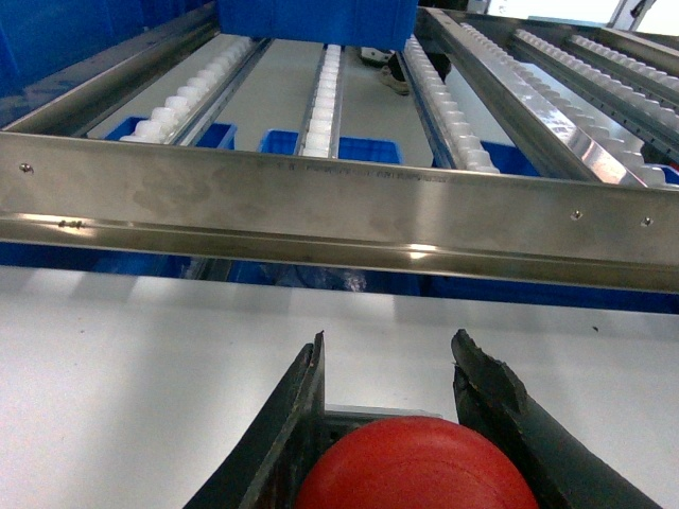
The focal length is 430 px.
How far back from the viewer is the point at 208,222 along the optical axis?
325 mm

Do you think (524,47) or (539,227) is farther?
(524,47)

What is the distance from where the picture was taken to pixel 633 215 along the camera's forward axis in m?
0.317

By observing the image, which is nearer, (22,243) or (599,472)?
(599,472)

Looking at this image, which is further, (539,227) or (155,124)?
(155,124)

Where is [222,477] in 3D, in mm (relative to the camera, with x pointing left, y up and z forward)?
(19, -31, 62)

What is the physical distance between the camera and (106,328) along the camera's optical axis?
1.286 ft

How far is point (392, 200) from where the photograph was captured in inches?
12.20

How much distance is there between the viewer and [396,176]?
0.296 metres

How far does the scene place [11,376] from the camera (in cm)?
35.3

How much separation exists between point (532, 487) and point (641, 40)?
1.240m

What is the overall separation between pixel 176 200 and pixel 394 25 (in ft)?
1.866

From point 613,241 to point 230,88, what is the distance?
49.2 cm

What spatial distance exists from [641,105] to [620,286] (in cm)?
43.1

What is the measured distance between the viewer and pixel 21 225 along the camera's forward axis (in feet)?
1.074

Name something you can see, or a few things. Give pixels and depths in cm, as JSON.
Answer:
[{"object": "red button", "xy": [417, 467], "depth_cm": 6.1}]

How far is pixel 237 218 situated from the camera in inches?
12.70

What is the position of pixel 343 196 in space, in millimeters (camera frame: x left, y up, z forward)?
(4, 49, 308)
